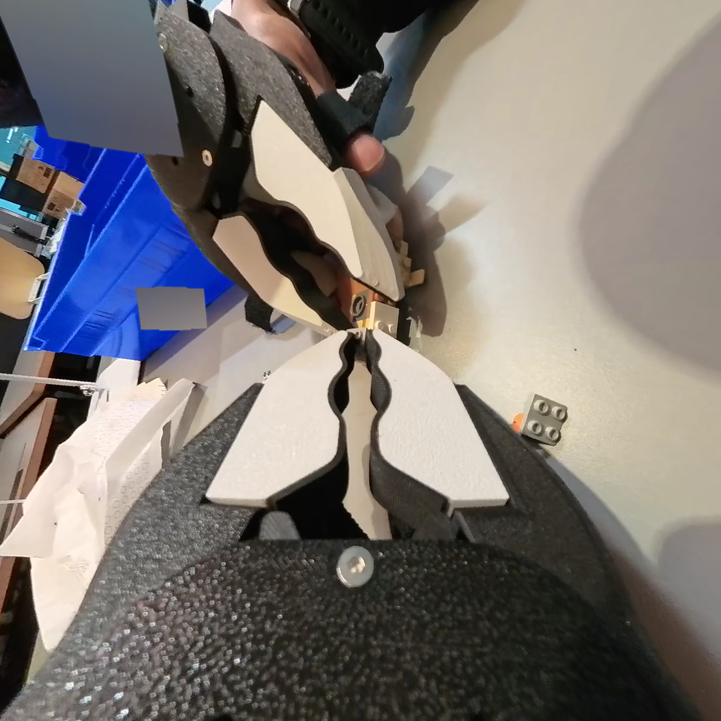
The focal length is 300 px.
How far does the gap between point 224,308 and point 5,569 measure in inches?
57.98

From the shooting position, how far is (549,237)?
0.447 feet

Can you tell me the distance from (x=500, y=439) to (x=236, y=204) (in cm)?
16.2

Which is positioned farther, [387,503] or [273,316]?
[273,316]

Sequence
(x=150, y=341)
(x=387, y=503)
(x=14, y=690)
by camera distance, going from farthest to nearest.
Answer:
(x=14, y=690) > (x=150, y=341) > (x=387, y=503)

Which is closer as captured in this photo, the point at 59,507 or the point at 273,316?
the point at 273,316

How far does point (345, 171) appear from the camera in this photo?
0.386 ft

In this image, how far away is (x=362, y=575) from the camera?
5.0cm

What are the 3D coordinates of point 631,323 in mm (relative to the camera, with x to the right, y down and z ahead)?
(100, -13, 111)

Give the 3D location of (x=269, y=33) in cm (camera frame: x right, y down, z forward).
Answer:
(-4.5, -16.4, 15.1)

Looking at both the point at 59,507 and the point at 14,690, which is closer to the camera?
the point at 59,507

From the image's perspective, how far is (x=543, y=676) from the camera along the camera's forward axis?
0.04 m

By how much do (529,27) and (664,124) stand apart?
0.360 feet

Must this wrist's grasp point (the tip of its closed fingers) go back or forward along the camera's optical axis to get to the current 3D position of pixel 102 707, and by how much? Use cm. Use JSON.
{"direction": "back", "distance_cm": 10.7}

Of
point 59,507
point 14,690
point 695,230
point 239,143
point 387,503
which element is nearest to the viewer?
point 387,503

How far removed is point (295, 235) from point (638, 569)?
0.20 metres

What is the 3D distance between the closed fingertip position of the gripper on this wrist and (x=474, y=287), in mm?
63

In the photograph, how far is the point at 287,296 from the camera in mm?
152

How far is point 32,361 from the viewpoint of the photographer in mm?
1415

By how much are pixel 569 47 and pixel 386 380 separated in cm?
20.1

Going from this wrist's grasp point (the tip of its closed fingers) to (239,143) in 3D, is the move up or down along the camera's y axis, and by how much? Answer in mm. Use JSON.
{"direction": "up", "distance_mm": 84}

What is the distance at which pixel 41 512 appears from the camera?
257 millimetres

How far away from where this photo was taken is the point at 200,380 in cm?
28.9

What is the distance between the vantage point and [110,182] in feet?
1.23

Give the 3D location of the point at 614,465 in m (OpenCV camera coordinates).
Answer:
(0.087, 0.036, 0.104)

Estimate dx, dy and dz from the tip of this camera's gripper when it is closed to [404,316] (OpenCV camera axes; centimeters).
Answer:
(2.6, -1.4, 2.7)

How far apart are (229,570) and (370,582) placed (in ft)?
0.07
